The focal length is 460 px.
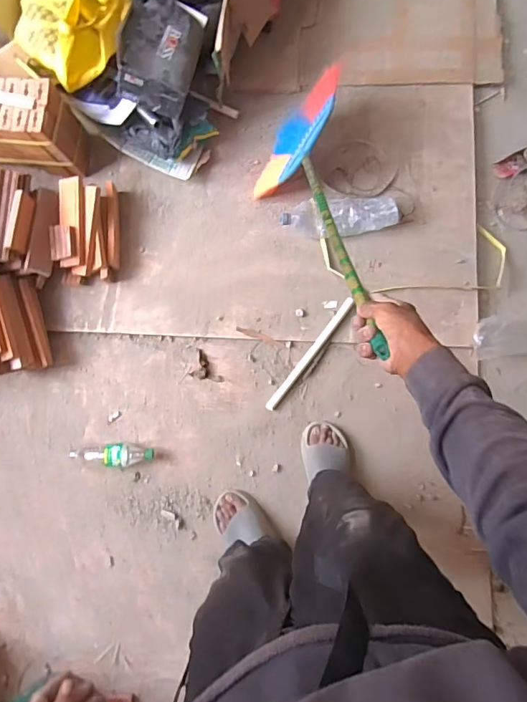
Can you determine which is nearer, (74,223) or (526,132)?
(74,223)

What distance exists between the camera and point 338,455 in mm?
1175

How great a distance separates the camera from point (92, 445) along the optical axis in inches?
46.76

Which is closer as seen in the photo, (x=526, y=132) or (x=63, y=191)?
(x=63, y=191)

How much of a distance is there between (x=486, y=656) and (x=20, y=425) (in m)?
1.20

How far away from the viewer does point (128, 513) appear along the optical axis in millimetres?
1175

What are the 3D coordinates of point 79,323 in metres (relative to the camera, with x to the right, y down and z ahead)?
(-0.495, -0.075, 1.199)

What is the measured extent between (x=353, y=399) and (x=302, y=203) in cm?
53.6

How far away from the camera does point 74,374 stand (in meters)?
1.20

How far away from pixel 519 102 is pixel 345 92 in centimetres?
47.0

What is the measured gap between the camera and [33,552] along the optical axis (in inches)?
46.12

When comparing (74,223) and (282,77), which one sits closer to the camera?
(74,223)

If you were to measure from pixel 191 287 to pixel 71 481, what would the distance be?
1.937 feet

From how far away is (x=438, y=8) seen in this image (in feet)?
4.10

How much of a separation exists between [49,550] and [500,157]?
156.6 centimetres

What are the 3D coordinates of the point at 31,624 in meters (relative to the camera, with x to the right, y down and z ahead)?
(-0.579, 0.678, 1.147)

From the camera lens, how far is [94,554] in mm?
1162

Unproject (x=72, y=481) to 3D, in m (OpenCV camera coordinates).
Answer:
(-0.495, 0.334, 1.176)

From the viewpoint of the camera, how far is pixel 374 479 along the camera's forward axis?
121.3 cm

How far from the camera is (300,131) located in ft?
3.77

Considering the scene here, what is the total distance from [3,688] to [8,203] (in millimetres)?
1180
